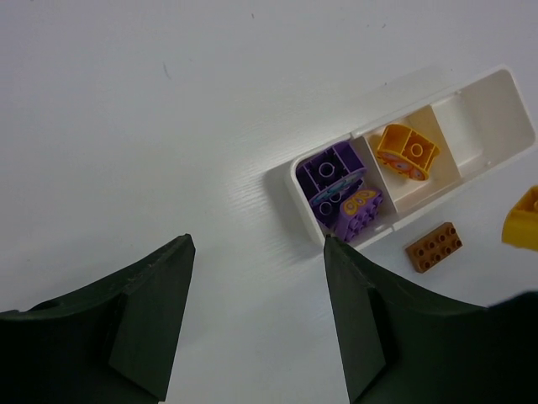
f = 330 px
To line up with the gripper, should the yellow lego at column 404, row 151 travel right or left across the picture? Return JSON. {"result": "left"}
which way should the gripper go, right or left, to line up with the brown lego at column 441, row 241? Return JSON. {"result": "right"}
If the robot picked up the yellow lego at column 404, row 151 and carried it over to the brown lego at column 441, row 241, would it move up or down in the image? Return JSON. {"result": "down"}
